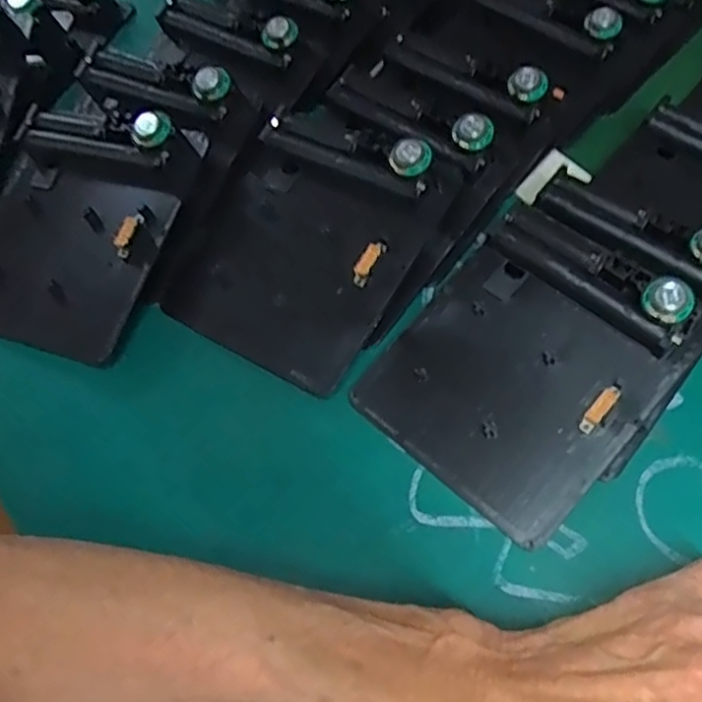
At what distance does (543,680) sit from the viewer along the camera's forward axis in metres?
0.205

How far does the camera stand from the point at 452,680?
0.211 meters

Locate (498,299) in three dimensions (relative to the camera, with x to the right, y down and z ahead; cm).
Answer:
(7.0, -2.4, 31.1)

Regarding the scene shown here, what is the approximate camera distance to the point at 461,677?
0.693ft

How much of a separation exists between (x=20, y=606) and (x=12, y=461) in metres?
0.111

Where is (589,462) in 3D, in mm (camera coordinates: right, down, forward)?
(102, 48, 275)

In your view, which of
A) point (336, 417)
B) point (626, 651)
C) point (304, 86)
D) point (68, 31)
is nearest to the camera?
point (626, 651)

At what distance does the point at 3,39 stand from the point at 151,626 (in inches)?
14.16

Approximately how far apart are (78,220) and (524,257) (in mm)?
232

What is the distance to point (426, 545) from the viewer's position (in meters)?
0.273

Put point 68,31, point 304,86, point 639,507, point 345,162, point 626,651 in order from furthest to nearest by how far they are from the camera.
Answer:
1. point 68,31
2. point 304,86
3. point 345,162
4. point 639,507
5. point 626,651

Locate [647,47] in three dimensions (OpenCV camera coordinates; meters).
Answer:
(0.181, -0.184, 0.403)

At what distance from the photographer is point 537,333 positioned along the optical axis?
0.298 metres

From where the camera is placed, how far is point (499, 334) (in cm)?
30.4

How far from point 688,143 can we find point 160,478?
1.053ft

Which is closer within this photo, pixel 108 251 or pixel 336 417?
pixel 336 417

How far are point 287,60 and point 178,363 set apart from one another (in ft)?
0.602

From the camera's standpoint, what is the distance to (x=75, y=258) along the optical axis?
0.353 m

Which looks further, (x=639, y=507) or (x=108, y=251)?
(x=108, y=251)

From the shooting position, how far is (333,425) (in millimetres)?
304

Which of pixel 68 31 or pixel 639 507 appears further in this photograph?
pixel 68 31

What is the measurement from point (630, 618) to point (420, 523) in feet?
0.303

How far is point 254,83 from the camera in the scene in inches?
14.93
